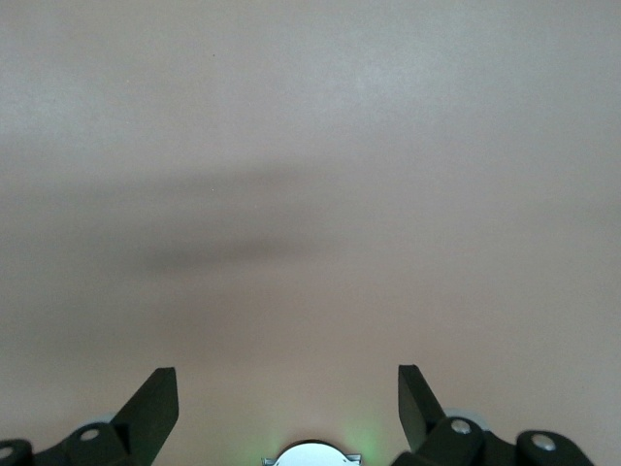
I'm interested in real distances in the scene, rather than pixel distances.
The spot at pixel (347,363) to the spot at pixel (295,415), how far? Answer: 147 millimetres
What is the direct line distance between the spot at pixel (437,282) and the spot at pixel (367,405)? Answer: 268 millimetres
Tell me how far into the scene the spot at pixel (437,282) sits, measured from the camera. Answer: 611 millimetres
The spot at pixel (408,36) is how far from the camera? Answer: 504 millimetres
